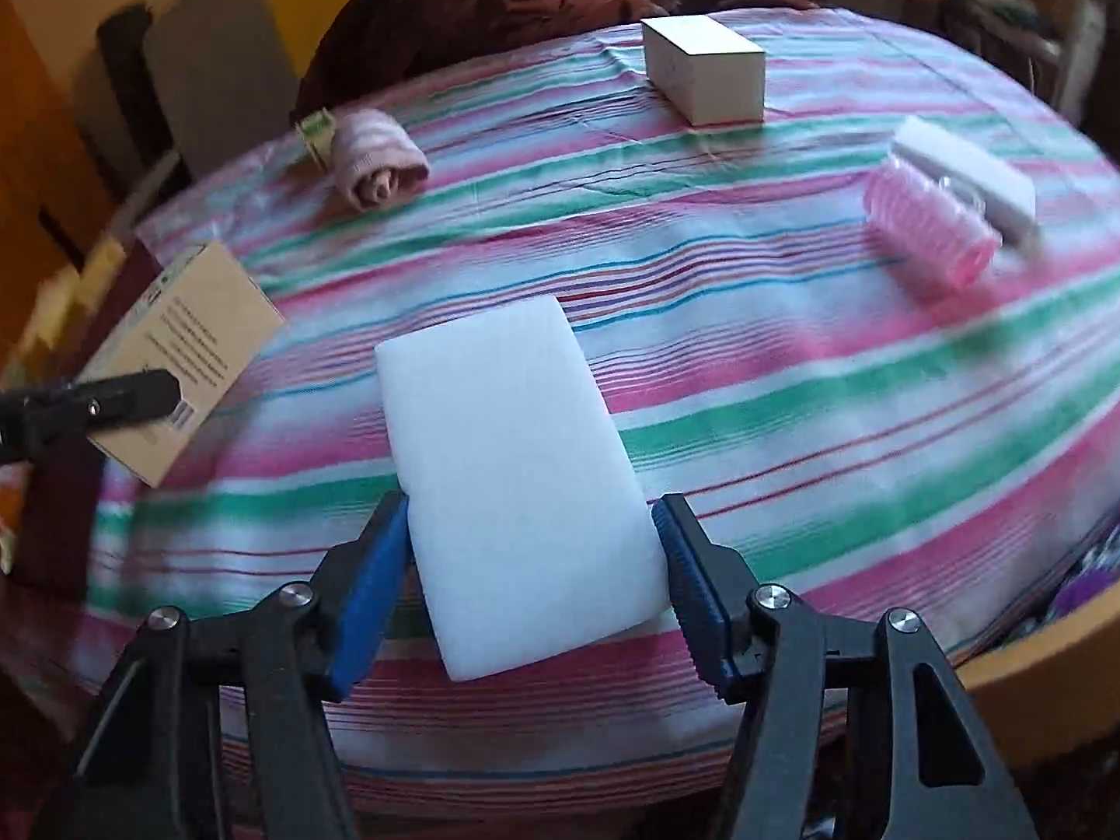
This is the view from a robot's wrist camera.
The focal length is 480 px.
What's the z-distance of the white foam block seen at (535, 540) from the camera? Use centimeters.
10.4 cm.

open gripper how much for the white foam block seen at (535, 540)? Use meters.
0.055 m.

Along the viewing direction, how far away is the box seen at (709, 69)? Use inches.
8.6 in.

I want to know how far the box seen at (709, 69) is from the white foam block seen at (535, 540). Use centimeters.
26.0 cm.

